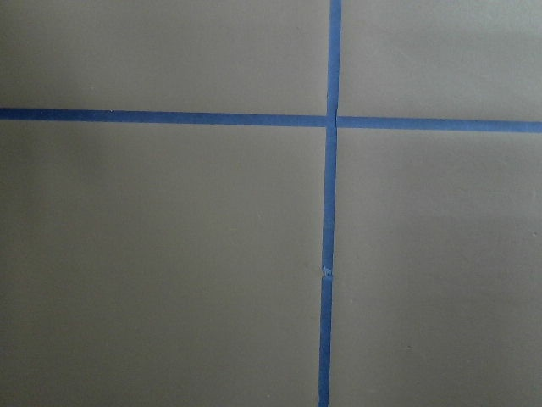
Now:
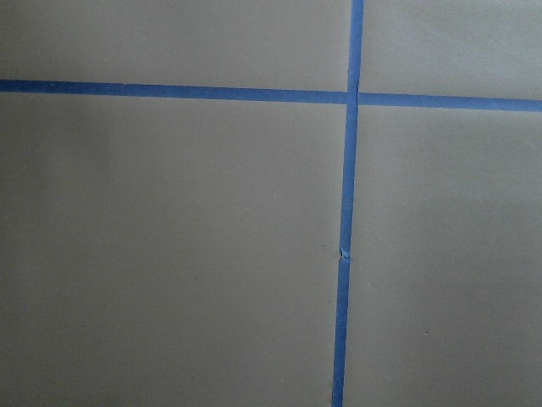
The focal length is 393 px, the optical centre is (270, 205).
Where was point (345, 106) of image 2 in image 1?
[324, 129]
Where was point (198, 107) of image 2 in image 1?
[183, 132]
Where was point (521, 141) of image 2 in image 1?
[495, 160]
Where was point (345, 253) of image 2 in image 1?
[327, 271]
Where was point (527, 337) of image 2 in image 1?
[506, 350]
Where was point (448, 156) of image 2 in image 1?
[425, 176]
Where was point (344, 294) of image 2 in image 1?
[327, 310]
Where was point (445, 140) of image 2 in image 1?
[421, 160]
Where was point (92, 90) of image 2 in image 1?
[81, 117]
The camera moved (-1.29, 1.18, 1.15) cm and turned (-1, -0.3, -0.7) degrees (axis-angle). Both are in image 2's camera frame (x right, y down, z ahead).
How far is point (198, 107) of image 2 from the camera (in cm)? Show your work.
In image 1: (183, 132)
Lens distortion: small
With the camera's turn undone = (183, 132) rotated by (1, 0.3, 0.7) degrees = (186, 124)
Parallax in y = 124 − 107 = 17 px
Pixels from centre = 124 − 205 = -81 px
Depth = (focal length × move down − pixels from centre × move ahead) ÷ parallax = (393 × 1.18 − (-81) × 1.15) ÷ 17 = (463.74 − (-93.15)) ÷ 17 = 556.89 ÷ 17 = 32.8 cm
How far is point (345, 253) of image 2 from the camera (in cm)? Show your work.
In image 1: (327, 271)
Lens distortion: small
With the camera's turn undone = (327, 271) rotated by (1, 0.3, 0.7) degrees = (328, 265)
Parallax in x = 328 − 345 = -17 px
Pixels from centre = 328 − 270 = 58 px
Depth = (focal length × move right − pixels from centre × move ahead) ÷ parallax = (393 × (-1.29) − 58 × 1.15) ÷ (-17) = (-506.97 − 66.7) ÷ (-17) = -573.67 ÷ (-17) = 33.7 cm
